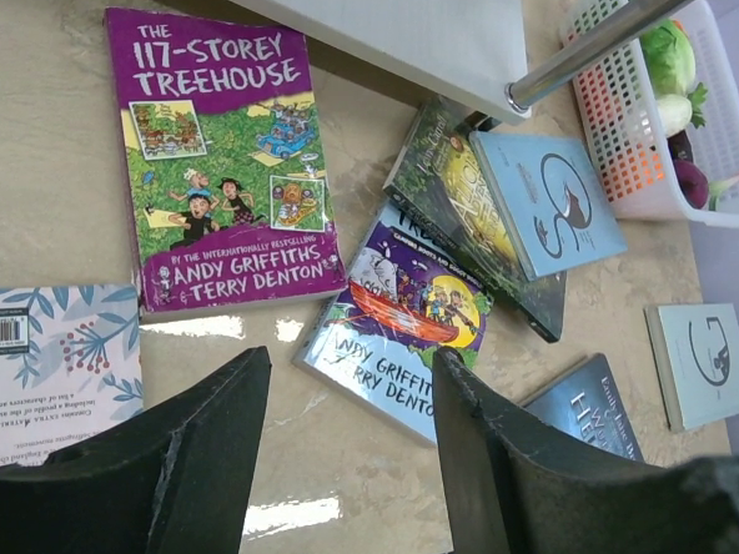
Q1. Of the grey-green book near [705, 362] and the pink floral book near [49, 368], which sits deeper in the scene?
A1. The grey-green book is the farther one.

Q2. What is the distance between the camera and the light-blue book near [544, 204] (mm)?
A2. About 480 mm.

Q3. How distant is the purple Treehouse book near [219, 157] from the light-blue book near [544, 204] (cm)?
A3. Roughly 31.7 cm in a straight line.

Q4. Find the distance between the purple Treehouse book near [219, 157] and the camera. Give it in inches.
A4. Roughly 12.5 in from the viewpoint.

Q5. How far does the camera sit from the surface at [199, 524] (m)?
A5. Depth: 0.089 m.

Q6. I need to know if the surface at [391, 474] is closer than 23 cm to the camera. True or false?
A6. False

